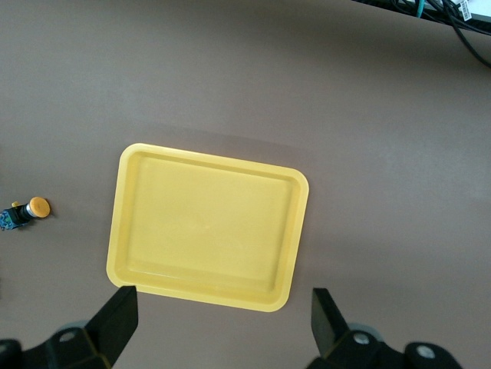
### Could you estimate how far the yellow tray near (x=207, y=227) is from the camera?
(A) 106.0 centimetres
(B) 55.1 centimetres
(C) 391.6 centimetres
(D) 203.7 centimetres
(B)

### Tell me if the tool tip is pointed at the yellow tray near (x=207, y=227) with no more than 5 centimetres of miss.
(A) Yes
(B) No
(B)

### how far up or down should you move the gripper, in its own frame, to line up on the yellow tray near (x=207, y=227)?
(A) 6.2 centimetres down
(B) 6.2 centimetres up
(A)

